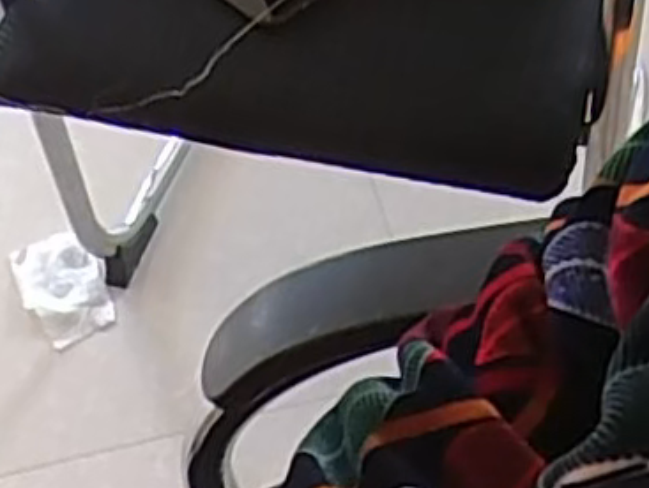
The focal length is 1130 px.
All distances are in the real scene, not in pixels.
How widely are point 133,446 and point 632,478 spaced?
93.1 cm

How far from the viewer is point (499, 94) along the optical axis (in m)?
0.847

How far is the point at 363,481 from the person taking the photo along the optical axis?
35.0 centimetres

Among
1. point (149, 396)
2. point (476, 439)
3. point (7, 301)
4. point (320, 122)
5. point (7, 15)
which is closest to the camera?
point (476, 439)

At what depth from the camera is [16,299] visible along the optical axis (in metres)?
1.274

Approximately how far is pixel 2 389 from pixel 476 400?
0.908m

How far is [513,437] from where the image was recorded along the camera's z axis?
1.140 feet

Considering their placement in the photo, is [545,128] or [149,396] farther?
[149,396]

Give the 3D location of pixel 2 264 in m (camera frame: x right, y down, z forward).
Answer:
(-0.376, 0.024, 1.309)

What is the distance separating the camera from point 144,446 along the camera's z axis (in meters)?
1.128

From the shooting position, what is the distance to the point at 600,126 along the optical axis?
82.8cm

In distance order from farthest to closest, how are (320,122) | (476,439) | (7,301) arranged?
(7,301), (320,122), (476,439)

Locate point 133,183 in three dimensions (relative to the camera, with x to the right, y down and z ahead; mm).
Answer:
(-233, -75, 1371)

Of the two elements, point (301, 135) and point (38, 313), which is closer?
point (301, 135)

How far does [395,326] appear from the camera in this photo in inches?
18.46

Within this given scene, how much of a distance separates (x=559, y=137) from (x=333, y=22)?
0.192 m

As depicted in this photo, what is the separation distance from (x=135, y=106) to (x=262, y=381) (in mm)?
404

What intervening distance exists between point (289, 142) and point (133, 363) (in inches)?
18.05

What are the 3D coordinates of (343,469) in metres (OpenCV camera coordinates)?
(0.006, 0.071, 0.358)

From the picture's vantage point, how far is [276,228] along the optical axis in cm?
118.4

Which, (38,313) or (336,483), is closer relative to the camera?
(336,483)

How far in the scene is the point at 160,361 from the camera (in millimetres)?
1198

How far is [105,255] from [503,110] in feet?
1.742
